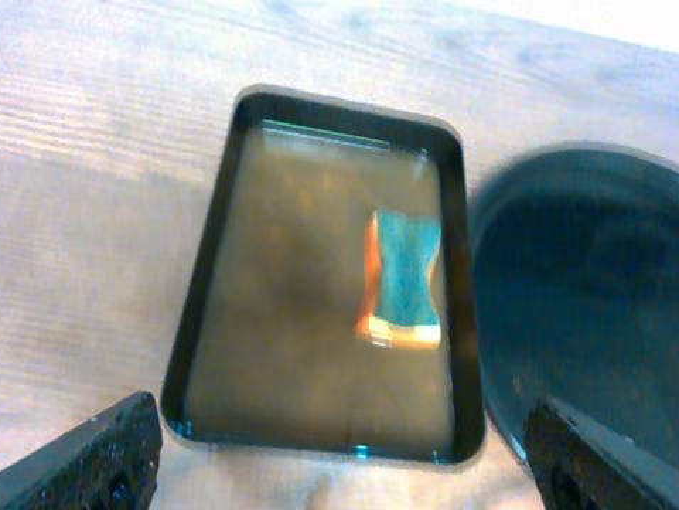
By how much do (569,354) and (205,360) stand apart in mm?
259

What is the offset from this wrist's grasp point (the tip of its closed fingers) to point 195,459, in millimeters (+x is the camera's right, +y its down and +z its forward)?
(-82, 84, 169)

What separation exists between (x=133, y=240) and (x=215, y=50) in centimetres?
21.3

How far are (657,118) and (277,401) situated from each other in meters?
0.54

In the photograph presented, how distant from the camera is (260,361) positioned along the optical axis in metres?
0.30

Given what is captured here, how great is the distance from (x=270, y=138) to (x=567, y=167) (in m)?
0.28

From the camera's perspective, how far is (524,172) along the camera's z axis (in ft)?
1.34

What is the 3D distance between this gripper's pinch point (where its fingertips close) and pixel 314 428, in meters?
0.20

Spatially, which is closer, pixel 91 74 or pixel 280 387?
pixel 280 387

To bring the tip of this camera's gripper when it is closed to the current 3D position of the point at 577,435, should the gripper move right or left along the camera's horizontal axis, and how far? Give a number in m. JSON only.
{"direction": "right", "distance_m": 0.041}

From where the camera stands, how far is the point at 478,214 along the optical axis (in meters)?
0.37

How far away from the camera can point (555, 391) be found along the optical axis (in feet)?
1.05

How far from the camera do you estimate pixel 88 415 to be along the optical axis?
265 millimetres

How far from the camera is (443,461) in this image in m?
0.29

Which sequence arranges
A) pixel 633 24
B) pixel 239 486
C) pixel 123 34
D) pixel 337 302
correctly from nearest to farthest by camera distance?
pixel 239 486
pixel 337 302
pixel 123 34
pixel 633 24

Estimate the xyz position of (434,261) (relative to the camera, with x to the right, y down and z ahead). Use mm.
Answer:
(73, 5, 354)

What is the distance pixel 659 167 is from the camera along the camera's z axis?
0.44 m

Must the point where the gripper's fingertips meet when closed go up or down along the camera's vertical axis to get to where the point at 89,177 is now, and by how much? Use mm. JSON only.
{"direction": "up", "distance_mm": 91}

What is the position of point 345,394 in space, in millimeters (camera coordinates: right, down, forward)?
(4, 91, 299)

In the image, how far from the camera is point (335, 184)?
377mm

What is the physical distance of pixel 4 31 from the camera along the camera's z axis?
388mm

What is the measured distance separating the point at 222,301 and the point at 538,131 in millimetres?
363

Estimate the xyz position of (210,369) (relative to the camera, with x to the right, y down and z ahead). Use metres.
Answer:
(-0.081, 0.071, 0.288)

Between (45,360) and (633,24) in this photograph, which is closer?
(45,360)

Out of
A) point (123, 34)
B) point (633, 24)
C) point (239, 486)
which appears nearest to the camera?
point (239, 486)

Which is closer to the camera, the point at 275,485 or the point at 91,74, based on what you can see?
the point at 275,485

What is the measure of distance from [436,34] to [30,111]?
0.41m
